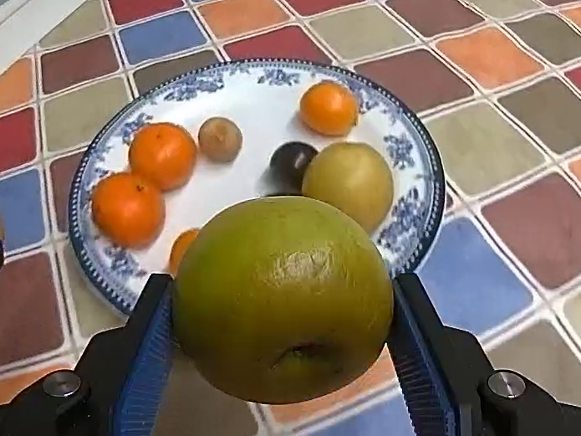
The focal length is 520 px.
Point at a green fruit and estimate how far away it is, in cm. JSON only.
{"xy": [286, 301], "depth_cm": 9.0}
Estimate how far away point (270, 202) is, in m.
0.107
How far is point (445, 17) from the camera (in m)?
0.425
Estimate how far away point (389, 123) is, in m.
0.319
